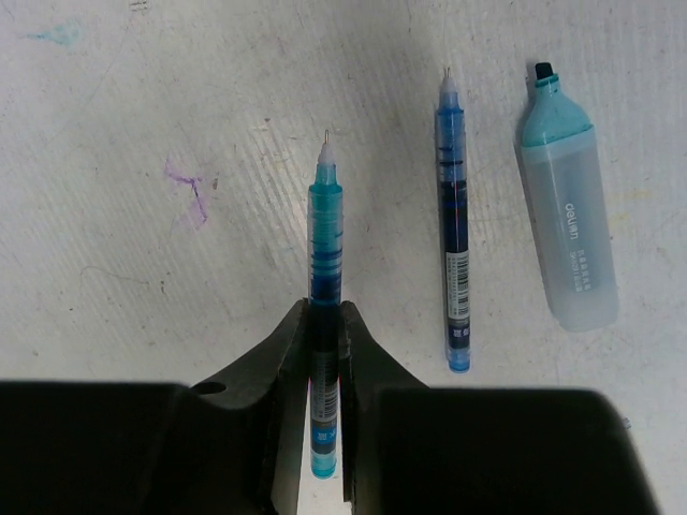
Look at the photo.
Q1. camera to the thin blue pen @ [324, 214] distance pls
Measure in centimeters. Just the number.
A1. 11.5

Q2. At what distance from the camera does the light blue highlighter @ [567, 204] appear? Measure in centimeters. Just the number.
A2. 14.7

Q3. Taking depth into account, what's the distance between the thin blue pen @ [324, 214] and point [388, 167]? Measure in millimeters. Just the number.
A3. 57

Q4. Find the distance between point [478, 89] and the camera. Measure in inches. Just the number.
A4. 5.8

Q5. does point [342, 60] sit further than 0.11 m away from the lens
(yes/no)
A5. yes

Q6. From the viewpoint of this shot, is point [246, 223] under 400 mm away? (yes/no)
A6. yes

